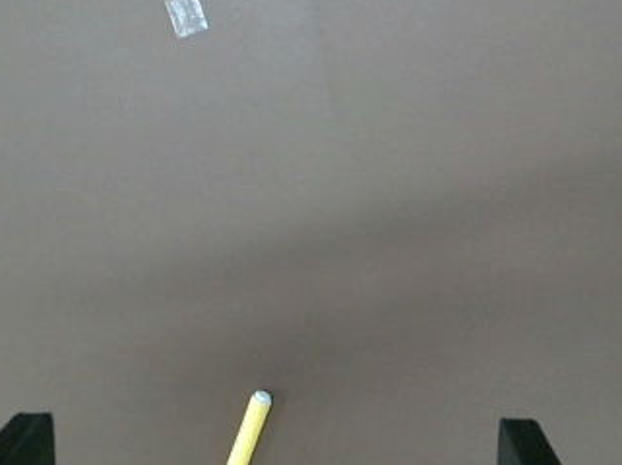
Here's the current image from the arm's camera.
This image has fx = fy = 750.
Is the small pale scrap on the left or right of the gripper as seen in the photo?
left
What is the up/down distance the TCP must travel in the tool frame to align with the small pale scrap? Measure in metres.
0.126 up
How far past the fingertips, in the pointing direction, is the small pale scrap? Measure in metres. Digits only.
0.407
